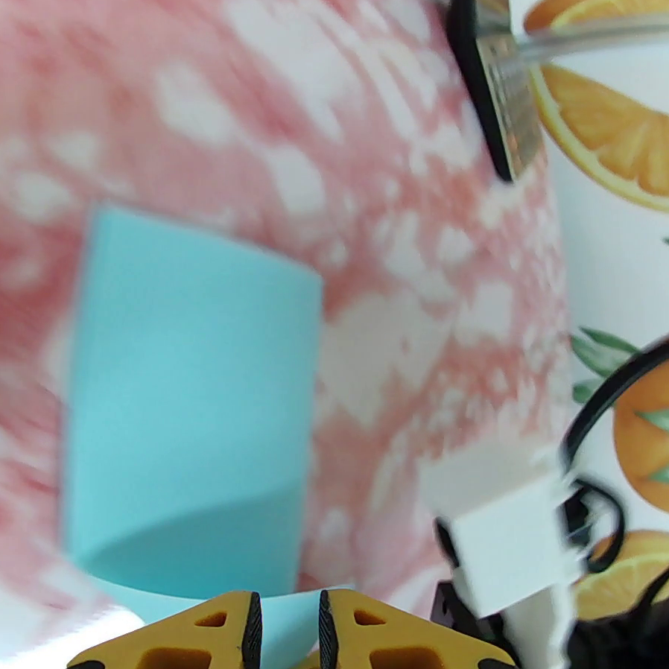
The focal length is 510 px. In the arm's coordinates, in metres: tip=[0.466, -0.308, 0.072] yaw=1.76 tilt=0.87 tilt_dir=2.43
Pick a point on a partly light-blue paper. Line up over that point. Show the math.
Partly light-blue paper: pixel (186, 457)
Spot straight below the gripper: (109, 517)
Offset right in the image ≈ 0.029 m
Offset up in the image ≈ 0.016 m
Image right, in the arm's axes = (cos(yaw), sin(yaw)) = (cos(1.76), sin(1.76)) = (-0.188, 0.982)
Image up, in the arm's axes = (-sin(yaw), cos(yaw)) = (-0.982, -0.188)
Move = offset right × image right + offset up × image up = 0.029 × (-0.188, 0.982) + 0.016 × (-0.982, -0.188) = (-0.021, 0.025) m
Goal = tip + move = (0.466, -0.308) + (-0.021, 0.025) = (0.445, -0.283) m
Distance to move = √((-0.021)² + 0.025²) = 0.033 m
Lined up before the move (within 0.02 m)? 0.033 ≥ 0.02, so no
